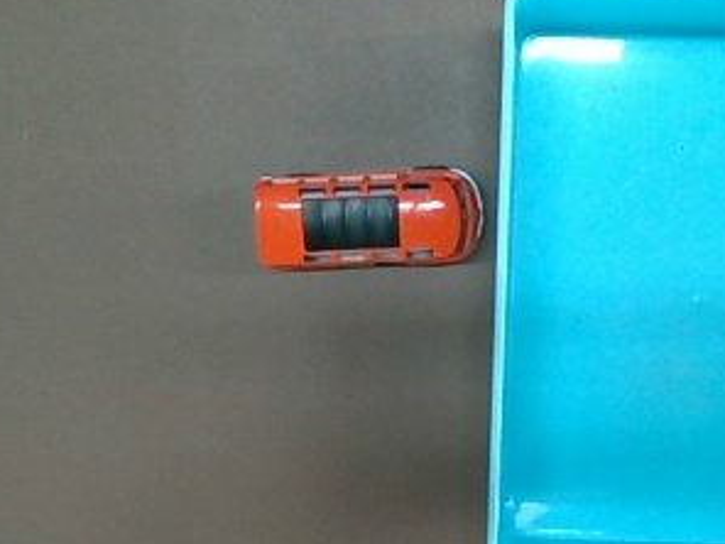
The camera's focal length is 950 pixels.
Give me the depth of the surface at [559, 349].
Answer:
54.6 centimetres
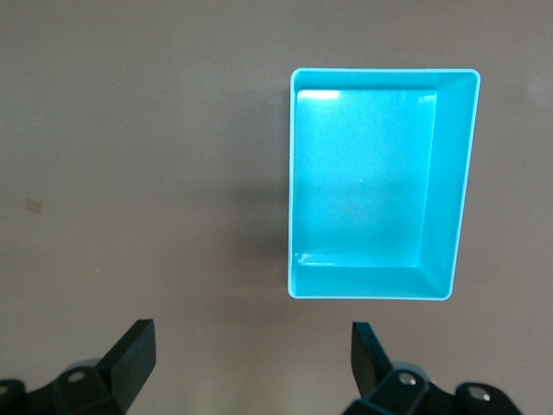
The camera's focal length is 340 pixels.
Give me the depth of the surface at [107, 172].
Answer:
56.1 centimetres
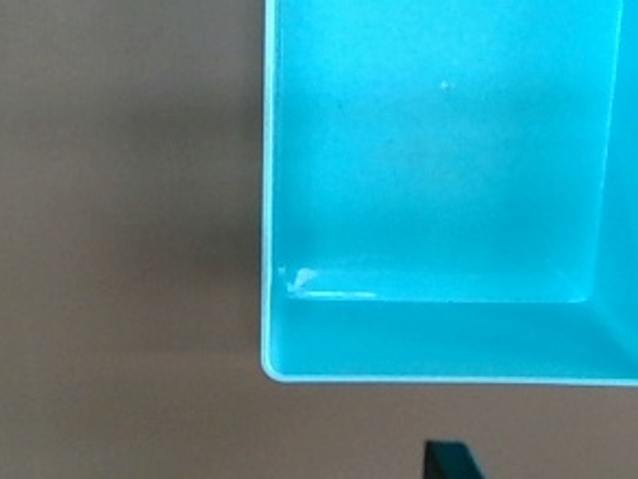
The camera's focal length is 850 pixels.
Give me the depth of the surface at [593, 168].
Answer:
57.6 centimetres
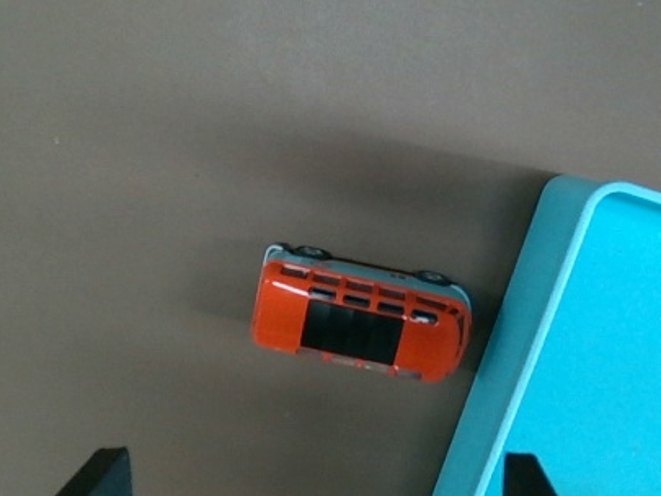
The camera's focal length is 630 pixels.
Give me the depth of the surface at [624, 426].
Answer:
38.4 centimetres
